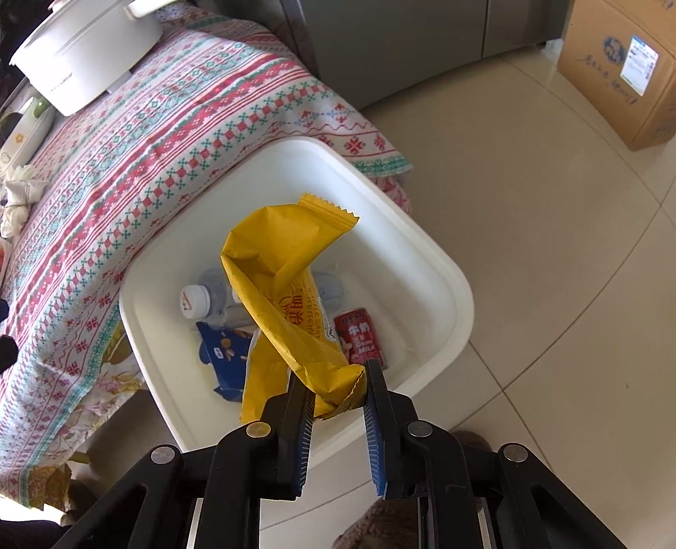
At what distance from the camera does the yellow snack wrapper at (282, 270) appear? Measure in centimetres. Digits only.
12.5
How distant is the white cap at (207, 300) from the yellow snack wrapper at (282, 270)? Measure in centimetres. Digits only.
19.7
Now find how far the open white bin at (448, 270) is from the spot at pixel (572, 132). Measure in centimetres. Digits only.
69.9
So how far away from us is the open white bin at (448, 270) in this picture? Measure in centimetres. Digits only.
18.4
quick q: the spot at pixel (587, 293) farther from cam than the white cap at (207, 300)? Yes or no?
yes
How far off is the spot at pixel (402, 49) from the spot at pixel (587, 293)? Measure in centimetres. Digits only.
54.9
